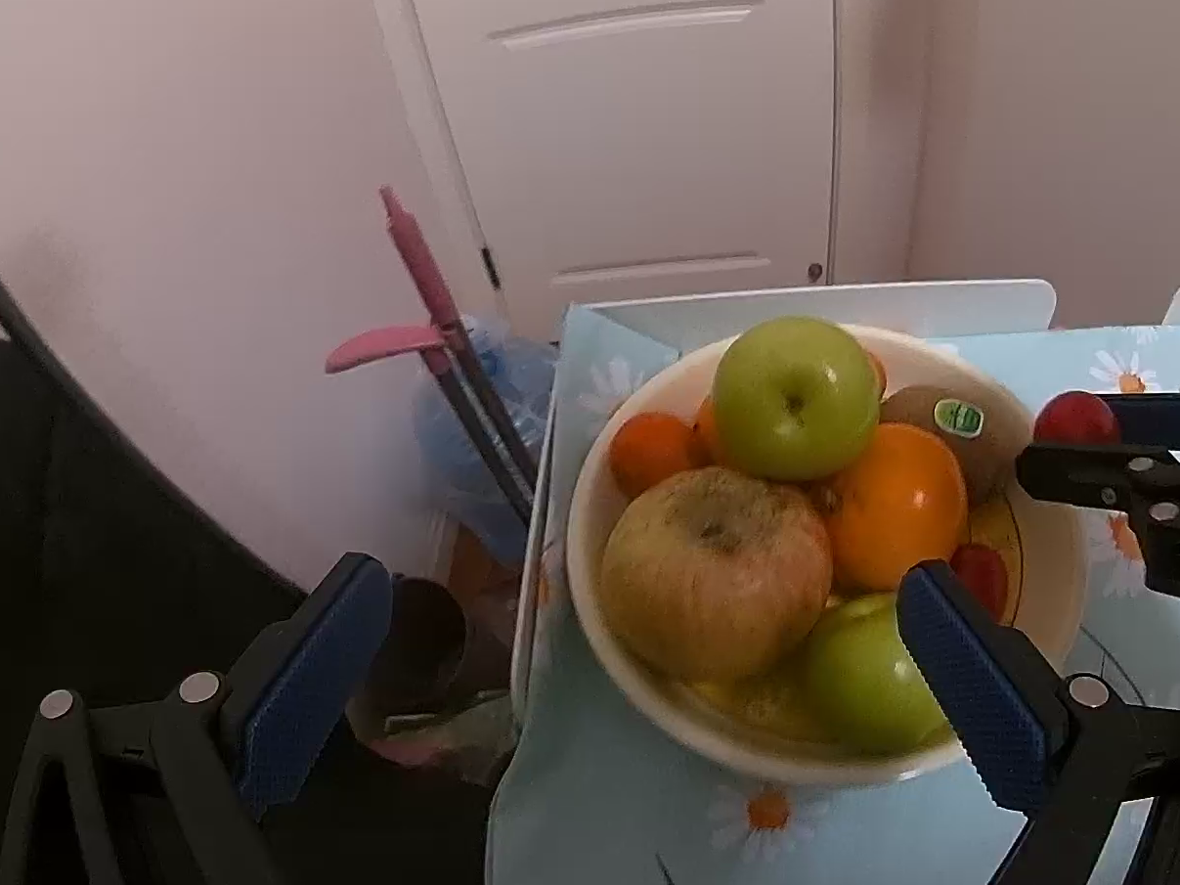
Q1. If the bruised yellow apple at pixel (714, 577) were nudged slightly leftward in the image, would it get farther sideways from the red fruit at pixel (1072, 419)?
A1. yes

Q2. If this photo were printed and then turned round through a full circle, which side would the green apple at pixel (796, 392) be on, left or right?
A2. right

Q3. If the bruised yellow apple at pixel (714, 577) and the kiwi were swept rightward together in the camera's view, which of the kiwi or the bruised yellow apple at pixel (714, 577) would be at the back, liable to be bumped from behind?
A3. the bruised yellow apple

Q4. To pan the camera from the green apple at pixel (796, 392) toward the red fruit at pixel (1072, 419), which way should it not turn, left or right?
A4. left

